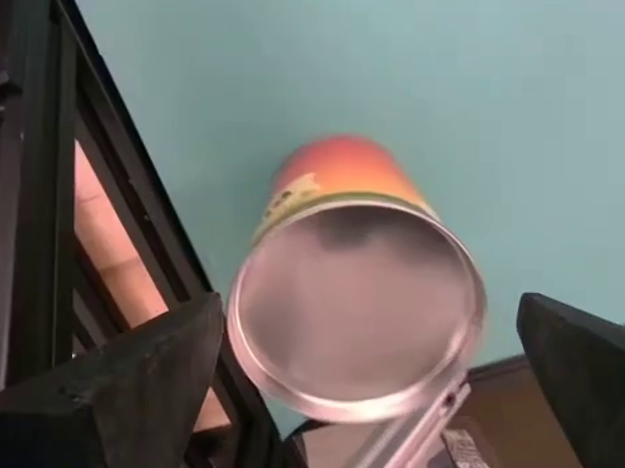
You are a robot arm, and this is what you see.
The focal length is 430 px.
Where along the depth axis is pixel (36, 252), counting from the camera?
11.5 centimetres
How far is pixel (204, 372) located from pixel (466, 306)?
7.0 centimetres
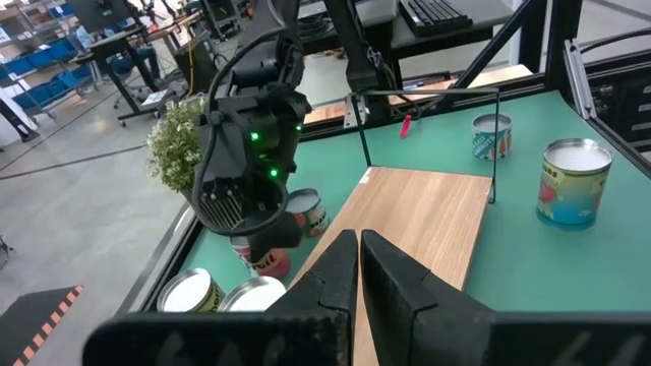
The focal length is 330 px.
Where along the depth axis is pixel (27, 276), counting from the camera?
235.6 centimetres
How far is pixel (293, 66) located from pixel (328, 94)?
296.3 centimetres
